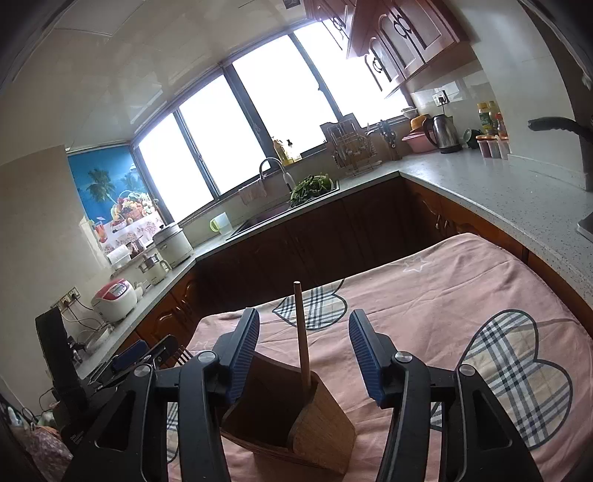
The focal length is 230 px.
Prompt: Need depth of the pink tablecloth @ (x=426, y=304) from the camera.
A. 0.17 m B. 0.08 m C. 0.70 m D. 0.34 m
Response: D.

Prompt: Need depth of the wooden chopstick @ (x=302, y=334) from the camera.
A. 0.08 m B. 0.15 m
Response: B.

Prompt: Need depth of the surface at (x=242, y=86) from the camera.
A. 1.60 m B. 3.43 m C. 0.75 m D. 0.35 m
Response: A.

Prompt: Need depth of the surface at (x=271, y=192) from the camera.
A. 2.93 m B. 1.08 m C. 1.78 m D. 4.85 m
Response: C.

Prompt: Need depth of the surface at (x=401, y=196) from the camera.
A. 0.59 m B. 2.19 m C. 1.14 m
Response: C.

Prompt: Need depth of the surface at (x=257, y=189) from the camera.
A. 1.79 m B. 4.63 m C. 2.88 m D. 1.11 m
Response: A.

